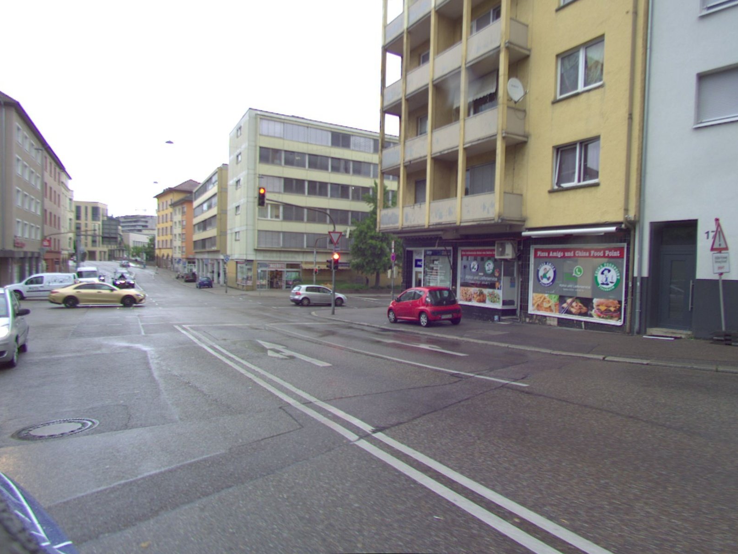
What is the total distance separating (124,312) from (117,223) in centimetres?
5719

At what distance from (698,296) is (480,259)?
9.63 meters

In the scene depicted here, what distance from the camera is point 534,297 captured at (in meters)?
16.4

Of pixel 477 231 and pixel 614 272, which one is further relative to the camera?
pixel 477 231

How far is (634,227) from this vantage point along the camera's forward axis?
42.4ft

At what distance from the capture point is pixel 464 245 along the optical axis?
64.3 ft

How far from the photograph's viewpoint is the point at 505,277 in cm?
2119

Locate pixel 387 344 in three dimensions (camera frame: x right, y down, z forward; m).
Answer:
(0.53, 1.82, 12.74)

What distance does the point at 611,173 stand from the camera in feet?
43.5

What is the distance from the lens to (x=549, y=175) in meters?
15.2

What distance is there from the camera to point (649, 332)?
1260cm

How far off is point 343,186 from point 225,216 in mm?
19806

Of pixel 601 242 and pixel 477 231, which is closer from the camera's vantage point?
pixel 601 242

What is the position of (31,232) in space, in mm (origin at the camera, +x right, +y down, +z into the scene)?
(-34212, -4387, 48345)

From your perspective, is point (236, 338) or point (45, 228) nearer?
point (236, 338)

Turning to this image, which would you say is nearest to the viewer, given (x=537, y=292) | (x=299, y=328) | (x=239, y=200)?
(x=537, y=292)

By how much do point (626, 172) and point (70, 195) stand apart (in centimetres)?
8867

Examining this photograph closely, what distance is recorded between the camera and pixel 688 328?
12047 millimetres

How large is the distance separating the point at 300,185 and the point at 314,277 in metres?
12.5

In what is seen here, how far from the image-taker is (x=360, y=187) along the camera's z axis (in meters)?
56.5

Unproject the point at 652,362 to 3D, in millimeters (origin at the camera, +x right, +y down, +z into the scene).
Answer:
(5972, 1750, 9422)

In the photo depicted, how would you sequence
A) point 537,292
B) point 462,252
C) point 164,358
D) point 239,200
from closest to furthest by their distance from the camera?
point 164,358 < point 537,292 < point 462,252 < point 239,200

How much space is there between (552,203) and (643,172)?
3030 millimetres
